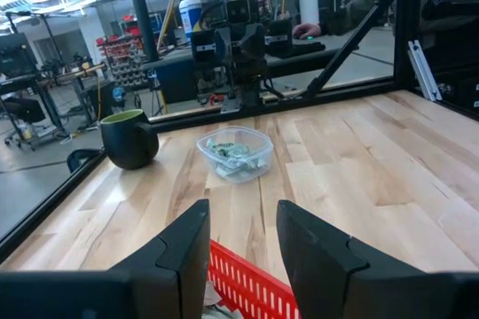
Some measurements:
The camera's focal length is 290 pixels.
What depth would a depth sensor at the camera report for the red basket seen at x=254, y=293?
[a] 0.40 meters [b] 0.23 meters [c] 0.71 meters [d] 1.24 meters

b

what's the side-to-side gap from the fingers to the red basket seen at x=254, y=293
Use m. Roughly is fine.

Right 0.02 meters.

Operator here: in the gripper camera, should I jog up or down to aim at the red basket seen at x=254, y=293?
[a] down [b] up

a

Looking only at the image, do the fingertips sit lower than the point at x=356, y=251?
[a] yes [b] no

b

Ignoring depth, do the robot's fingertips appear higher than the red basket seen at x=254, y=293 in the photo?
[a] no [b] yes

b

